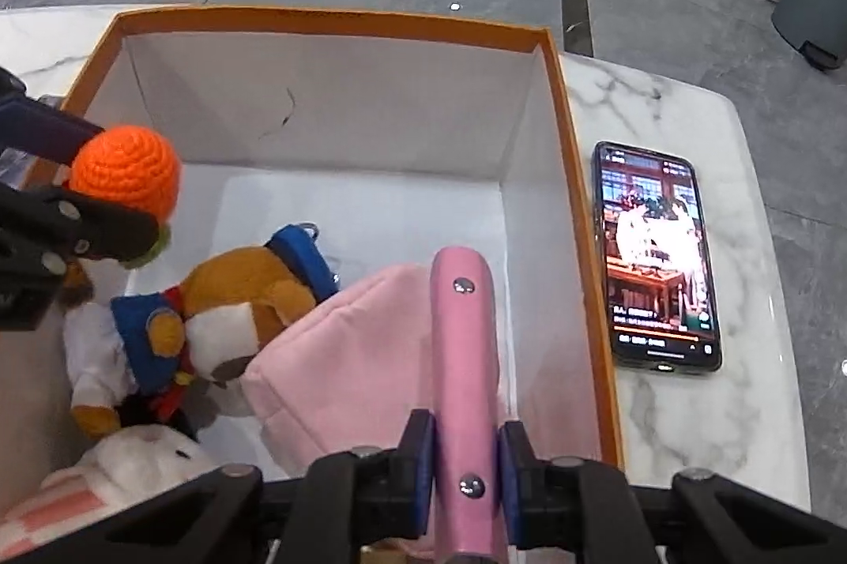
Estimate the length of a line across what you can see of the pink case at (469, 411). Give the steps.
Real span ~ 1.5 cm
Opposite edges: (434, 413), (500, 411)
Span in pixels = sqrt((500 - 434)**2 + (413 - 411)**2) = 66 px
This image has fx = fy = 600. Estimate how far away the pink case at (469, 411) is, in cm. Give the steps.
Depth = focal length * real span / span in pixels = 600 * 1.5 / 66 = 13.6 cm
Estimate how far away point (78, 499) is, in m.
0.160
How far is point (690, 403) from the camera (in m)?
0.311
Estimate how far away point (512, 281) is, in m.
0.319
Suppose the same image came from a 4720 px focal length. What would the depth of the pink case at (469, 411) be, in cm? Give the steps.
Depth = focal length * real span / span in pixels = 4720 * 1.5 / 66 = 107.3 cm
